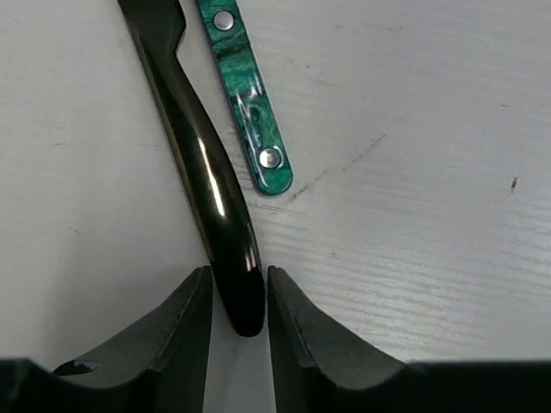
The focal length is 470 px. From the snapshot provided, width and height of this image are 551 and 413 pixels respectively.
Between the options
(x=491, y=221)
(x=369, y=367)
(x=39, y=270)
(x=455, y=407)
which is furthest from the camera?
(x=491, y=221)

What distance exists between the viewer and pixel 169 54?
5.94 inches

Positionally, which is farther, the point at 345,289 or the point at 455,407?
the point at 345,289

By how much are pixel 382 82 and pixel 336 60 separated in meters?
0.017

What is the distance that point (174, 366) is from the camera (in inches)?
3.03

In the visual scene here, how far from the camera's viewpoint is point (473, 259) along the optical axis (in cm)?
16.4

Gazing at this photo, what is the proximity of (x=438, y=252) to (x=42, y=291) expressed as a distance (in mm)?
131

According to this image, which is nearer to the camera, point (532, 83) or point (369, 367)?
point (369, 367)

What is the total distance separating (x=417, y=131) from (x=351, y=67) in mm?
31

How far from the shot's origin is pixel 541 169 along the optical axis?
0.170 m

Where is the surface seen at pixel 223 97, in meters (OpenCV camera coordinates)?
(-0.017, -0.036, 0.157)

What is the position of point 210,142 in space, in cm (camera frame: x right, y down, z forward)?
(-2.1, -2.0, 14.9)

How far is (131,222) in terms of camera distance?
15.0cm

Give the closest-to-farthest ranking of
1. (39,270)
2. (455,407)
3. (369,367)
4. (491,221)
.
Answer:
1. (455,407)
2. (369,367)
3. (39,270)
4. (491,221)

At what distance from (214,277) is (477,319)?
0.090 m

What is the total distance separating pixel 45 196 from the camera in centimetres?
14.7

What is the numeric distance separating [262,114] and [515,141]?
89mm

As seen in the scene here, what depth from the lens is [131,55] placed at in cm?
15.5

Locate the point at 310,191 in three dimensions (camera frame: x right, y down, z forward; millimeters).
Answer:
(11, -5, 158)

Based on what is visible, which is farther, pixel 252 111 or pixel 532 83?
pixel 532 83

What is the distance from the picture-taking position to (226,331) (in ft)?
0.492

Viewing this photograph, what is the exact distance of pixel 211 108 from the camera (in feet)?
0.513

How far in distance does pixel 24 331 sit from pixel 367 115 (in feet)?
0.435
